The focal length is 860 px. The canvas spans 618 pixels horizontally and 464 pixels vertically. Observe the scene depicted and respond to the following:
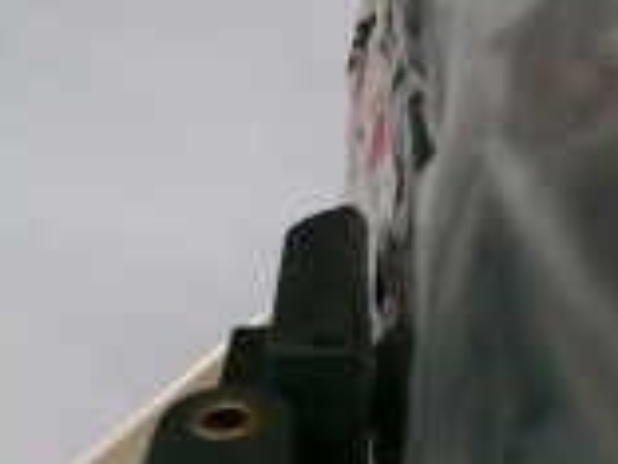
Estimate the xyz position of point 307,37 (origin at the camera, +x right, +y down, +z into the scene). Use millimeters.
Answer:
(0, -100, 444)

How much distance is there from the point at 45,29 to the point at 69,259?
176mm

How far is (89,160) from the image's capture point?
0.387m

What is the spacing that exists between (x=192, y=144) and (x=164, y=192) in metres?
0.032

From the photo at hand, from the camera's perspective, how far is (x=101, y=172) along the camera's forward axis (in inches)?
14.97

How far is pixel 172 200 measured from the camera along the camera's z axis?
1.193ft

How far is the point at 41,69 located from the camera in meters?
0.439

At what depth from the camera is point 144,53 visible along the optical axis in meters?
0.443

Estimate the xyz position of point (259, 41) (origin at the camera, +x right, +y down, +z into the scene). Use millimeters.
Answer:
(-25, -98, 445)

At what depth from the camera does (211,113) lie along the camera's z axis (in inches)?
15.91

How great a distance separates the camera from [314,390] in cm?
7.8

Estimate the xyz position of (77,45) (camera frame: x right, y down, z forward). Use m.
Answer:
(-0.120, -0.097, 0.453)

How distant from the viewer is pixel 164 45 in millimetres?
448

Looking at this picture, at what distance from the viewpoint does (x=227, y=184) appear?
36.9 centimetres

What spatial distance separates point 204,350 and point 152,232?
0.068 m
